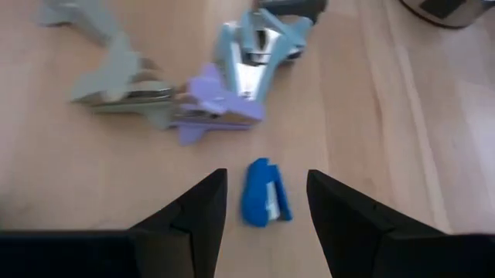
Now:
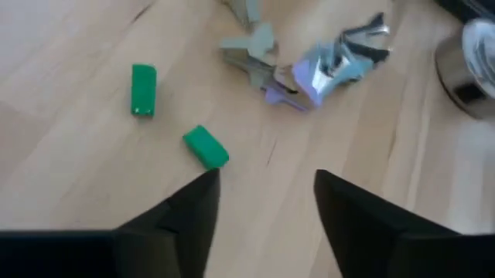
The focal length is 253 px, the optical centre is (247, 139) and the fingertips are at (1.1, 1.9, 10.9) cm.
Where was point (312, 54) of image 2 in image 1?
[223, 42]
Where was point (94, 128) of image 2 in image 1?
out of view
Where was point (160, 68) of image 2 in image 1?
out of view
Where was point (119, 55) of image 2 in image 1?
out of view
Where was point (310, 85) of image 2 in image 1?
[236, 94]
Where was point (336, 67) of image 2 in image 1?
[263, 48]
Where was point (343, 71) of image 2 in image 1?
[276, 48]
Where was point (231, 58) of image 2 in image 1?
[99, 106]
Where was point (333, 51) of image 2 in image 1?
[252, 26]
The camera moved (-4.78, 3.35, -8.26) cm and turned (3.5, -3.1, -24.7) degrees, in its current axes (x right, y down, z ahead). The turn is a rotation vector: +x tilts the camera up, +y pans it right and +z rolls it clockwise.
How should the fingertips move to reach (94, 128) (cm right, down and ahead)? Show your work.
Match in image 1: out of view, so can't triangulate
Depth by eye ≈ 19.0 cm
Right of the camera = (x - centre x) × depth / focal length = (94 - 247) × 19.0 / 253 = -11.5 cm
Down from the camera = (y - centre y) × depth / focal length = (128 - 139) × 19.0 / 253 = -0.8 cm
From the fingertips = (right, down, depth) - fingertips = (-11.5, -0.8, 19.0) - (1.1, 1.9, 10.9) = (-12.6, -2.7, 8.1) cm
Between the fingers? no
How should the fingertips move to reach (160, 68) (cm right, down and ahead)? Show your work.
Match in image 1: out of view, so can't triangulate
Depth by eye ≈ 21.9 cm
Right of the camera = (x - centre x) × depth / focal length = (160 - 247) × 21.9 / 253 = -7.5 cm
Down from the camera = (y - centre y) × depth / focal length = (68 - 139) × 21.9 / 253 = -6.1 cm
From the fingertips = (right, down, depth) - fingertips = (-7.5, -6.1, 21.9) - (1.1, 1.9, 10.9) = (-8.6, -8.0, 11.0) cm
Between the fingers? no
